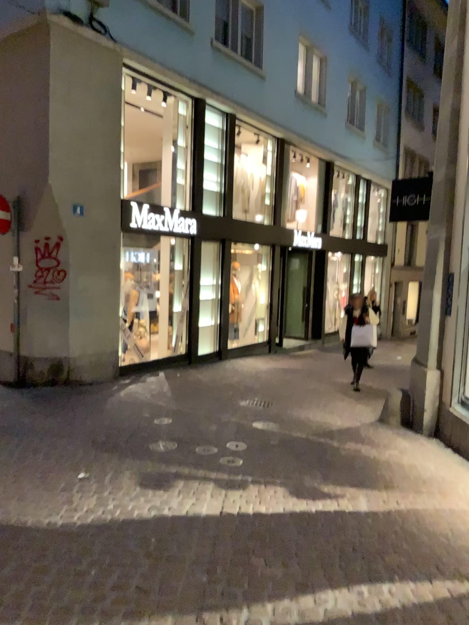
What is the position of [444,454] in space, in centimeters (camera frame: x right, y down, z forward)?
(197, 139, 486)

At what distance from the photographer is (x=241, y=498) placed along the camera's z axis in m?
3.66

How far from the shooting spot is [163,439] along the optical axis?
4.97 m

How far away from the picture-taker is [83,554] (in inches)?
110

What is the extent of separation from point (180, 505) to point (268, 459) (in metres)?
1.23

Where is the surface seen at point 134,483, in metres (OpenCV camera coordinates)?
(-0.73, 1.32, 3.86)

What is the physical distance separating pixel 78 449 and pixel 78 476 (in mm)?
642

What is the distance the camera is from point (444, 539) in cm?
312

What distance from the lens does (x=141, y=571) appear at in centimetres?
265

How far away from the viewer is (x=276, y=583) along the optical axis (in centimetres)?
259

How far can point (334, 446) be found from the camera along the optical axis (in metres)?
4.94

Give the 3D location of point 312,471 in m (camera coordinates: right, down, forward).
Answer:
(0.65, 1.35, 4.25)

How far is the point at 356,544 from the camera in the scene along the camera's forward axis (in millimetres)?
3027

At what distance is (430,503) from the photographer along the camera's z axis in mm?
3656
